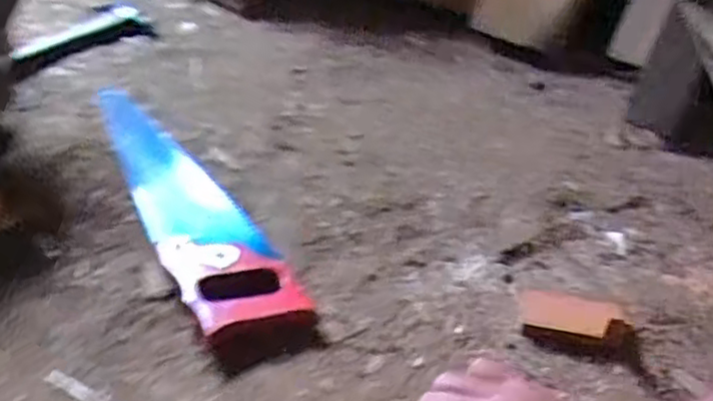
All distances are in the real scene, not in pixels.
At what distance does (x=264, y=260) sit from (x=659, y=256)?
367mm

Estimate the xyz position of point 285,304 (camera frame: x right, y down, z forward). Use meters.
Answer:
(-0.056, 0.083, 0.577)

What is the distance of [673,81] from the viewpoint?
84.3 centimetres

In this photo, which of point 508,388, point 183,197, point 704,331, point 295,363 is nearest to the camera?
point 508,388

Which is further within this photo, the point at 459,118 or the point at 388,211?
the point at 459,118

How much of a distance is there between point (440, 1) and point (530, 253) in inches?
27.17

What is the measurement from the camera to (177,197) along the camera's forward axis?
70.4cm

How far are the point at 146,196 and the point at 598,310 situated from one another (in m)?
0.428

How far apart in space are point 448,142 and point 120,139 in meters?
0.358

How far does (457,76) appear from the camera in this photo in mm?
951

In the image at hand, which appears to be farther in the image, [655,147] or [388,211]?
[655,147]

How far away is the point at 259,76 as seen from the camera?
3.022 ft

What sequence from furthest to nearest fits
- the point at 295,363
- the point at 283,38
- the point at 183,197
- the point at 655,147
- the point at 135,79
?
the point at 283,38, the point at 135,79, the point at 655,147, the point at 183,197, the point at 295,363

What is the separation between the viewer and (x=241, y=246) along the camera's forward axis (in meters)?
0.629

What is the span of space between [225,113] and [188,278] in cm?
29.4

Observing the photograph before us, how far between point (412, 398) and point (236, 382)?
0.130m

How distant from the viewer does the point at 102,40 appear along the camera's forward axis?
0.977 m

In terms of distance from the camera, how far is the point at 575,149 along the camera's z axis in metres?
0.811

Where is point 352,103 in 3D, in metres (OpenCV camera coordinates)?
(-0.004, -0.118, 0.883)

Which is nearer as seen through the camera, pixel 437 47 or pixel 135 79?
pixel 135 79

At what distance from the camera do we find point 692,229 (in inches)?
27.86

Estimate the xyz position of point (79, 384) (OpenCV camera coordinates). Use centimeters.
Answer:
(-20.4, 13.5, 53.1)

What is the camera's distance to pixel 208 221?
0.670 meters
